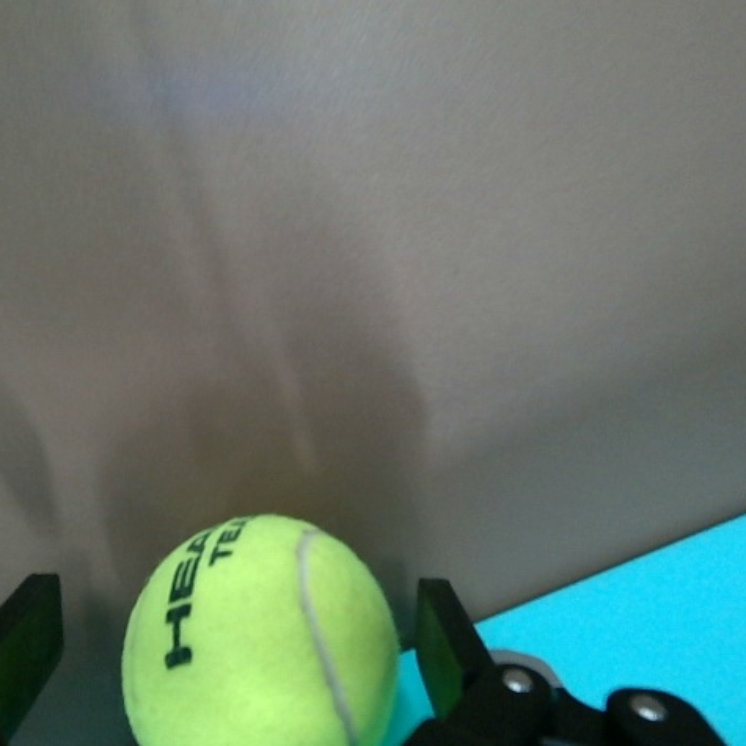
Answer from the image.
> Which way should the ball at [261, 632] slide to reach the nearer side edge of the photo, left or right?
left
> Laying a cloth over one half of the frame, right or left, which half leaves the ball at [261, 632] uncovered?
right
